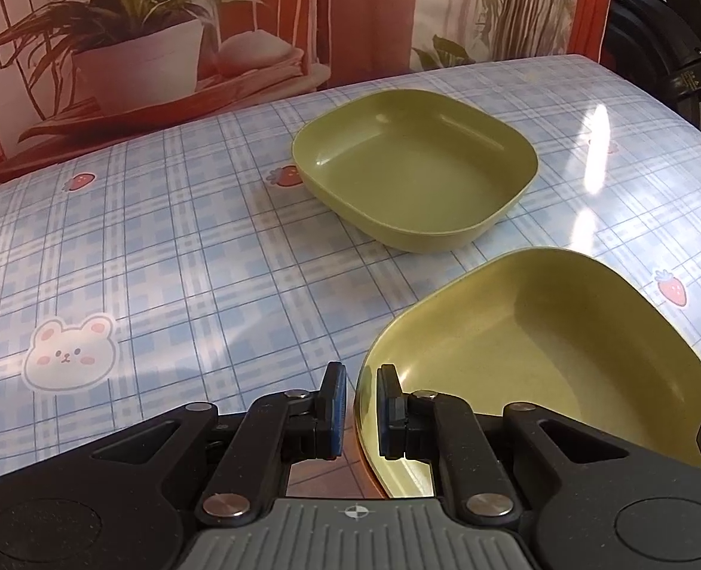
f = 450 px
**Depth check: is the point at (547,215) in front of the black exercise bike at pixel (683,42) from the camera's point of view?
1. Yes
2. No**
1. Yes

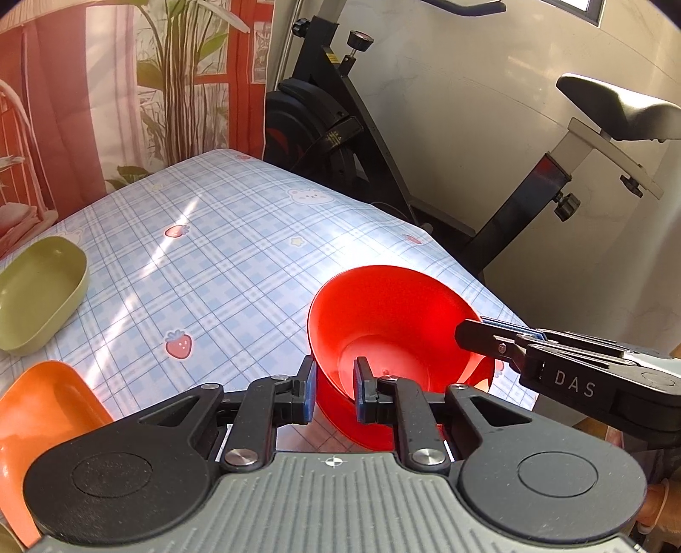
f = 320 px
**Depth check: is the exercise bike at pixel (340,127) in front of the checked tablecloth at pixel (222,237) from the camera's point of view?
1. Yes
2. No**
2. No

